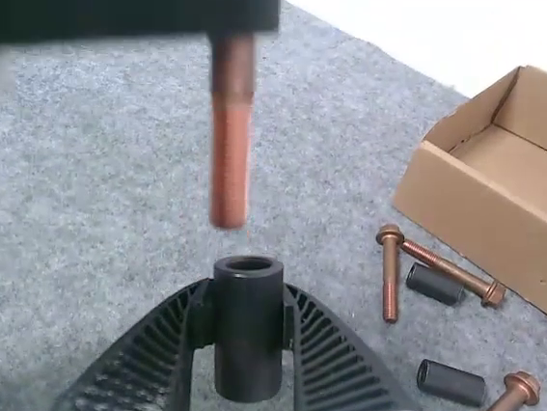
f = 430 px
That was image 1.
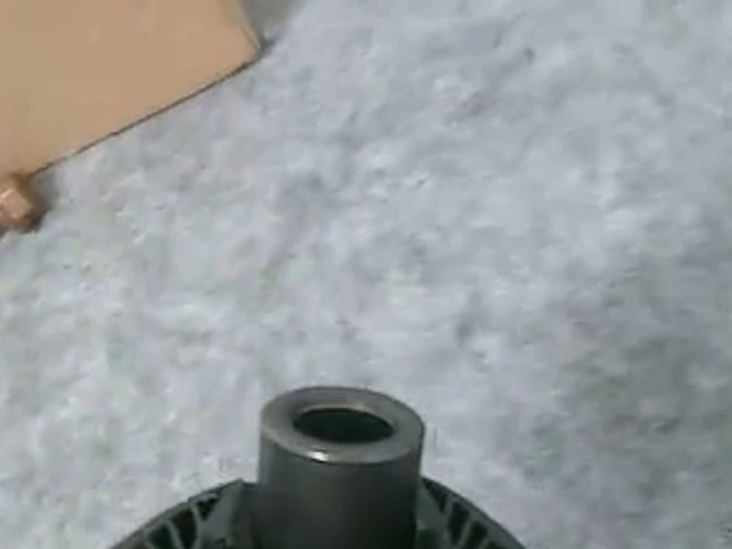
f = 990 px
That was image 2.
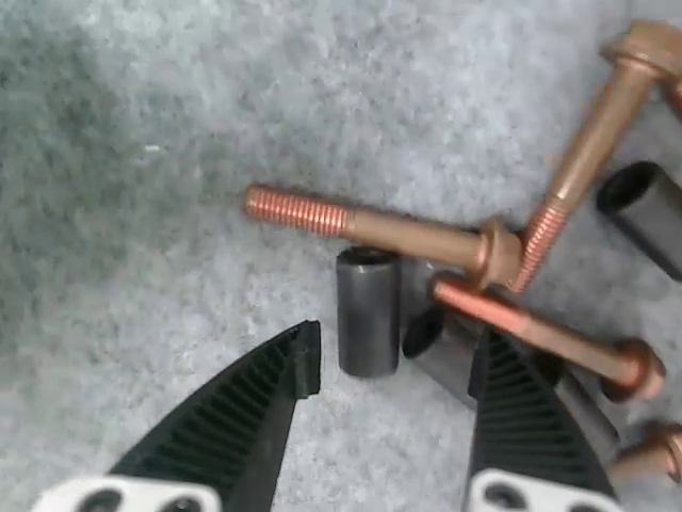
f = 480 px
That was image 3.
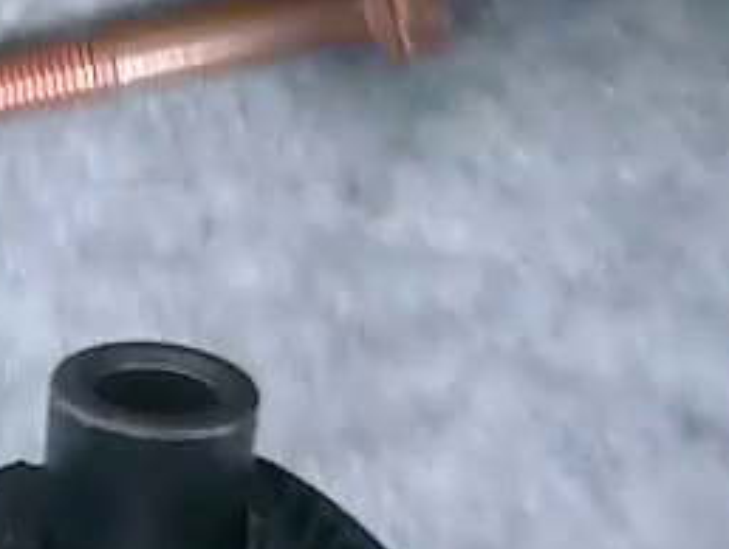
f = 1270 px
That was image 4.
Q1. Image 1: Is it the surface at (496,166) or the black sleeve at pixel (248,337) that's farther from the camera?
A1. the surface at (496,166)

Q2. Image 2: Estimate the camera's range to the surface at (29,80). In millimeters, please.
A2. 289 mm

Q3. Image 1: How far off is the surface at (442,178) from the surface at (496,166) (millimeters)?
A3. 128 mm

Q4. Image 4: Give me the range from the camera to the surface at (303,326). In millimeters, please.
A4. 192 mm

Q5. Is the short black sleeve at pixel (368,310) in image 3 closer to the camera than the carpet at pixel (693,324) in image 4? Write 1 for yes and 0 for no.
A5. 1

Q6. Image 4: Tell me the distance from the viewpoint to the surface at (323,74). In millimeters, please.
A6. 183 mm

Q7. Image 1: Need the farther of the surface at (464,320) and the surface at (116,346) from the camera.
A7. the surface at (464,320)

